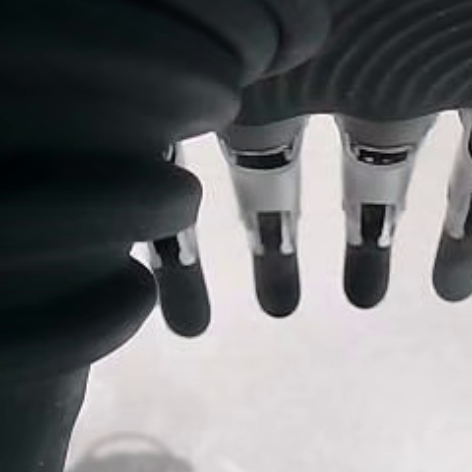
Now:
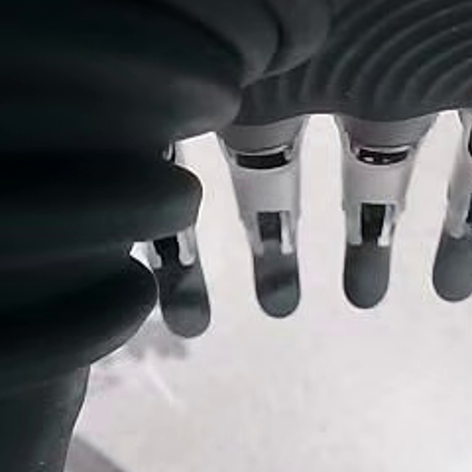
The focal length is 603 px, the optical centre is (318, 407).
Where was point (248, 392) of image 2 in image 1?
[336, 465]
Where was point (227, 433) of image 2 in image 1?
out of view
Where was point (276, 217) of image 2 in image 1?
on the gripper
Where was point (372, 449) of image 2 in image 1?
out of view
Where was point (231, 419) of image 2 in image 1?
out of view
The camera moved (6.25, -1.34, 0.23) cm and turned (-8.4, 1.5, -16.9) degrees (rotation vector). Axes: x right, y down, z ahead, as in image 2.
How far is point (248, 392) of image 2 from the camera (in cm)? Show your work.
In image 1: (336, 465)
Lens distortion: small
Corrected for the turn = (336, 465) rotated by (8.4, -1.5, 16.9) degrees = (316, 378)
Shift in x = 316 - 248 = 68 px
Pixels from centre = 316 - 318 = -2 px
Depth = (focal length × move right - pixels from centre × move ahead) / shift = (603 × 6.25 - (-2) × 0.23) / 68 = (3768.75 - (-0.46)) / 68 = 3769.21 / 68 = 55.4 cm
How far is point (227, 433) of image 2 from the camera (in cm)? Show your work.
In image 1: out of view, so can't triangulate
Depth ≈ 55.6 cm
